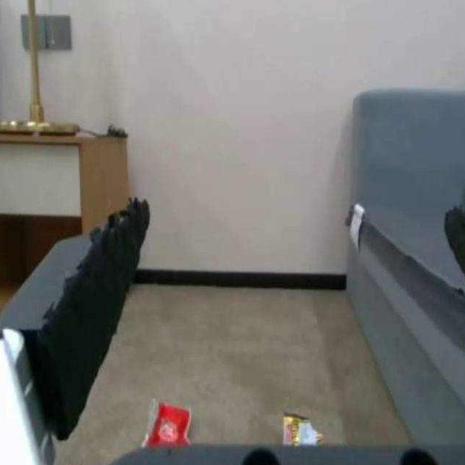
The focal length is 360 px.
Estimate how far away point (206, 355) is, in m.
0.99
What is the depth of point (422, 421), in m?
0.66
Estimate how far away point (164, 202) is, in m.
1.38
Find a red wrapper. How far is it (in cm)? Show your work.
Location: (168, 420)
Edge pixels: (148, 423), (187, 431)
Apparent size = √((187 - 148)² + (431 - 423)²) = 40 px
True size ≈ 7.9 cm
Distance = focal length × true size / apparent size = 360 × 7.9 / 40 = 71.1 cm
